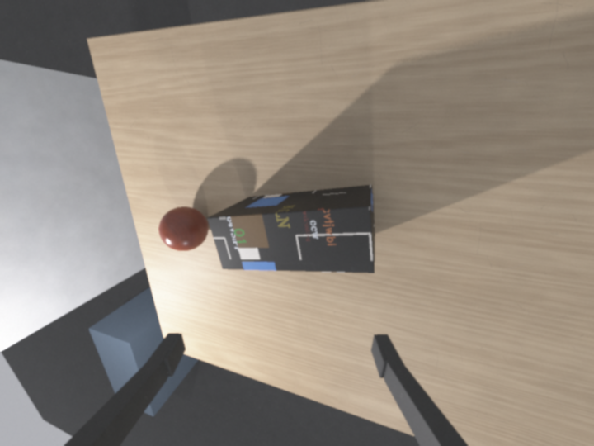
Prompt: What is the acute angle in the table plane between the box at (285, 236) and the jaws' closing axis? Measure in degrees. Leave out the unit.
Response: 10

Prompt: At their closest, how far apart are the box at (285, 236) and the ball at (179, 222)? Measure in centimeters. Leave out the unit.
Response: 6.8

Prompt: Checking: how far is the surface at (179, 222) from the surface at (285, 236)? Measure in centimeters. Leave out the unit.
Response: 17.4

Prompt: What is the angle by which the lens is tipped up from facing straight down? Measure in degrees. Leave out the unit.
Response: 27

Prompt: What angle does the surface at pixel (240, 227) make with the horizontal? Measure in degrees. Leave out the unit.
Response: 0

